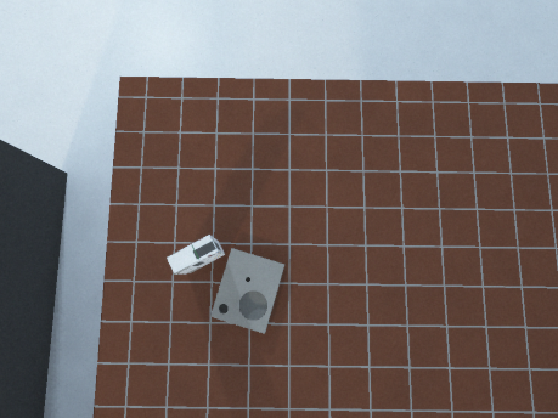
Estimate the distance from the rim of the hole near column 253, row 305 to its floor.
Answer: Around 0.01 metres
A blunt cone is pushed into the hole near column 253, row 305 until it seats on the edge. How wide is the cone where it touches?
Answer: Around 0.03 metres
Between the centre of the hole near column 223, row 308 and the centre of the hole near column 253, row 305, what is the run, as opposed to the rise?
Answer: Around 0.03 metres
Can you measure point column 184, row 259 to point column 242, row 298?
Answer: Around 0.12 metres
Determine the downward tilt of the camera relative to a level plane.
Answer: Around 82 degrees
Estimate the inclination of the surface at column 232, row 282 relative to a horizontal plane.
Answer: Around 0 degrees
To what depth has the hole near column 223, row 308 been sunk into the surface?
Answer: Around 0.01 metres
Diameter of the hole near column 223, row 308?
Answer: Around 0.01 metres
